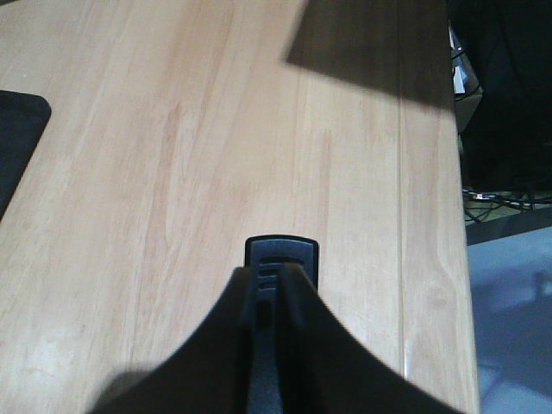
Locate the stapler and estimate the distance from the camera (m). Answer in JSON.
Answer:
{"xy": [282, 252], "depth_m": 0.169}

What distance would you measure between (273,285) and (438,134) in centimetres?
20.9

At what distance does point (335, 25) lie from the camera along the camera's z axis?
0.364 metres

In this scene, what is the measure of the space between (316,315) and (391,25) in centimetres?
33.1

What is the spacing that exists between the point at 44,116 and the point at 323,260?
23.0 centimetres

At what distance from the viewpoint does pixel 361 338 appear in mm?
247

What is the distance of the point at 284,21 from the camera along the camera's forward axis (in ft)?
1.216

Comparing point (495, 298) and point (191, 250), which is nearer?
point (191, 250)

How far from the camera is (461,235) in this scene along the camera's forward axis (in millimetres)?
273

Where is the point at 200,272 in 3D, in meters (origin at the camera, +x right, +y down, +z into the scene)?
(-0.038, 0.051, 0.264)

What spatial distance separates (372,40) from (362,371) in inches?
12.97

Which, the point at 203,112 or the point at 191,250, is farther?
the point at 203,112

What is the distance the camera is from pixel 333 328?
84 mm

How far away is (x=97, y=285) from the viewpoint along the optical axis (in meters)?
0.265

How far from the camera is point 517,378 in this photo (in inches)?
19.03

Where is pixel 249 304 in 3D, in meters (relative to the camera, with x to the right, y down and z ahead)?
(-0.003, 0.025, 0.093)

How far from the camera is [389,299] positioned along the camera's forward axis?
0.256 meters

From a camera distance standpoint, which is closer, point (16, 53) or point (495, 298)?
point (16, 53)
